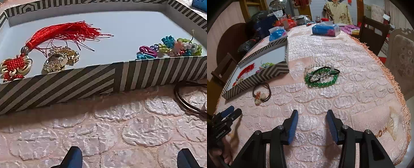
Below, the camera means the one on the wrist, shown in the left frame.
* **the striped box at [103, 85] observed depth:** 0.153 meters
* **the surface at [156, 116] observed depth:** 0.146 meters
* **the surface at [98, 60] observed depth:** 0.202 meters
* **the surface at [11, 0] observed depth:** 0.441 meters
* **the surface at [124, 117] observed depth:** 0.146 meters
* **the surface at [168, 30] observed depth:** 0.273 meters
